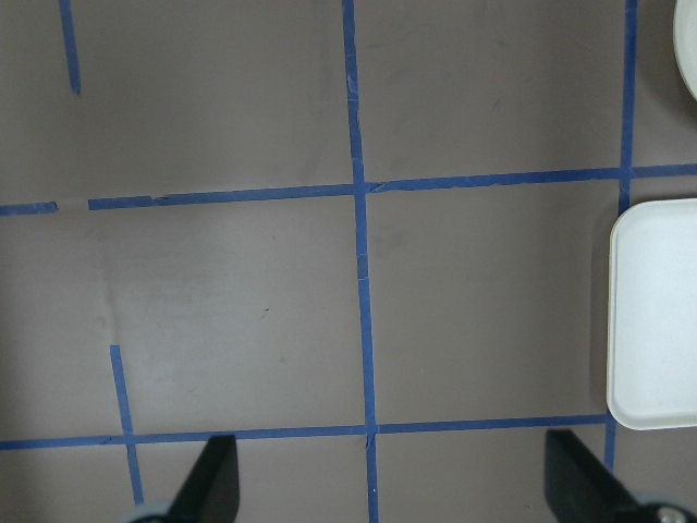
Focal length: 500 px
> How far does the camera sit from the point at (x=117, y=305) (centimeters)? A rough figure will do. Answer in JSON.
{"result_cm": 48}
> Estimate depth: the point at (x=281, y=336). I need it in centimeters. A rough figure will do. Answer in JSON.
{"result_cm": 49}
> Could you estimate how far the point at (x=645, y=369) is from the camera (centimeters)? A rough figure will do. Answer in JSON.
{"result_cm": 48}
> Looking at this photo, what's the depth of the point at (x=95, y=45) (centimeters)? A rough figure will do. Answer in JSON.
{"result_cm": 44}
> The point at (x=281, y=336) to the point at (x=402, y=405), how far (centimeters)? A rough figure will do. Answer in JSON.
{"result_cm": 14}
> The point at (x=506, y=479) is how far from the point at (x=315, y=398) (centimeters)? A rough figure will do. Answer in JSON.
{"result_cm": 21}
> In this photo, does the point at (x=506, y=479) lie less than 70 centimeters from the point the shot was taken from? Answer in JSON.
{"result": true}
